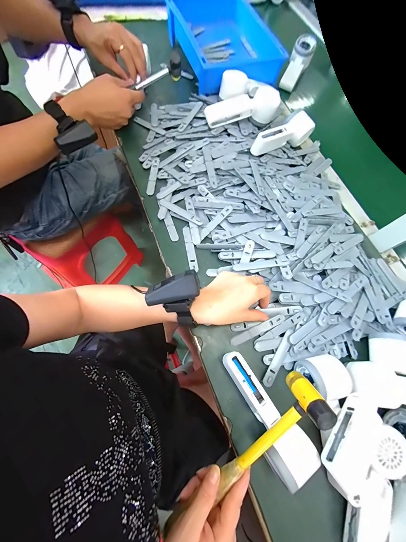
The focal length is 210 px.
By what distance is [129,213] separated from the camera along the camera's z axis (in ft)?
4.123

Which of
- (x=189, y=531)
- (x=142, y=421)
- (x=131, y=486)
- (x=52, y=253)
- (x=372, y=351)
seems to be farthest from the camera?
(x=52, y=253)

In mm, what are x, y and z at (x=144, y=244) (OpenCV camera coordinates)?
(-334, -150, 1204)

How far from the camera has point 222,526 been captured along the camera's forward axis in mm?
227

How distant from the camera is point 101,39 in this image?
45.4cm

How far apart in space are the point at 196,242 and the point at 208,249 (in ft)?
0.085

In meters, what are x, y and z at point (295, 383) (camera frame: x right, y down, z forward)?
(0.111, 0.136, 0.254)

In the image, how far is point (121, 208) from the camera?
48.11 inches

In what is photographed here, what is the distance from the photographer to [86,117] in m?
0.412

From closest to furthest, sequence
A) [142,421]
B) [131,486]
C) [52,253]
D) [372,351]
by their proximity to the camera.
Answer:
[131,486]
[142,421]
[372,351]
[52,253]

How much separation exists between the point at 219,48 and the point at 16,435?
2.913 ft

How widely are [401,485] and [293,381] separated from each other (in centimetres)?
20.4

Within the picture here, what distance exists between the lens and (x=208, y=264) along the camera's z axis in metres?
0.386

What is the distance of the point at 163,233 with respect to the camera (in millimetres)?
397

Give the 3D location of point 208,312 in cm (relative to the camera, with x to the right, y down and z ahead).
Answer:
(0.7, 5.5, 28.2)

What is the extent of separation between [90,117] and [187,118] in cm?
20.2

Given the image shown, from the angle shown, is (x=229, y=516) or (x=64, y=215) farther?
(x=64, y=215)

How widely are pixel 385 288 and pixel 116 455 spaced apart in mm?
479

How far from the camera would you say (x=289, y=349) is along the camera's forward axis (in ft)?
1.091

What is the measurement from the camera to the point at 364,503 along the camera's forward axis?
0.864 feet

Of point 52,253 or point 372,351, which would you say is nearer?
point 372,351

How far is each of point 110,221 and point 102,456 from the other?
29.20 inches

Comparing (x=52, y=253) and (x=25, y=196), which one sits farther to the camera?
(x=52, y=253)
